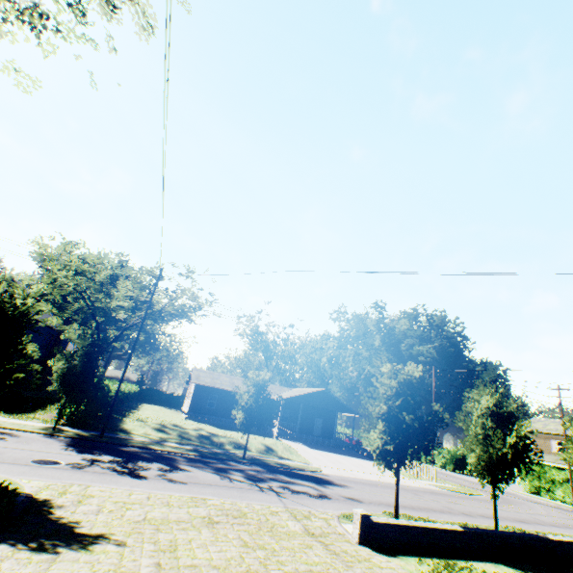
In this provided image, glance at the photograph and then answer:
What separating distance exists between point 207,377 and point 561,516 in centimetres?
3677

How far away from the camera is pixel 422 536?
1077cm

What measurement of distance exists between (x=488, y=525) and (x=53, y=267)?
3266cm

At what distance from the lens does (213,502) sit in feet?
37.3

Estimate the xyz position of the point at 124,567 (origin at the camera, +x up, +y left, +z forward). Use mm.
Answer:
(-5409, 3102, 5793)

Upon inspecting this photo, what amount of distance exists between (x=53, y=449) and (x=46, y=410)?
39.4ft

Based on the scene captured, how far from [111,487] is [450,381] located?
82854 millimetres

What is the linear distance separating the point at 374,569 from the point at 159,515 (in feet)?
20.8

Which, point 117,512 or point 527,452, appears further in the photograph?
point 527,452

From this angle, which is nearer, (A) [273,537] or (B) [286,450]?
(A) [273,537]

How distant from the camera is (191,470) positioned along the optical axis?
622 inches

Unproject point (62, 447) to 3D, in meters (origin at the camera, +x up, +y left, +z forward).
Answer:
(-8.19, 11.36, 15.45)

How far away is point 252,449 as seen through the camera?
87.8 ft

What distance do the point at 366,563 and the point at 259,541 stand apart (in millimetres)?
2980

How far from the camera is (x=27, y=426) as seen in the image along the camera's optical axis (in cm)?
1848

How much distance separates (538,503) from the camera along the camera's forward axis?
95.7 ft

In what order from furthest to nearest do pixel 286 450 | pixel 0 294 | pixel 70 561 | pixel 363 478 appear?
pixel 286 450 > pixel 363 478 > pixel 0 294 > pixel 70 561

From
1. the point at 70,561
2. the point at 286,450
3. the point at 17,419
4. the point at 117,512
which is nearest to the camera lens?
the point at 70,561

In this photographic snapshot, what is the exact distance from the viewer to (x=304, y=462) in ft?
83.3

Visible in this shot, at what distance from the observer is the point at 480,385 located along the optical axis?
18.4 m

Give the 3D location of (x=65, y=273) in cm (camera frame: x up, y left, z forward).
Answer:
(95, 1712, 2392)

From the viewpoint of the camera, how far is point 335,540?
392 inches

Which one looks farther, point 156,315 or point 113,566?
point 156,315
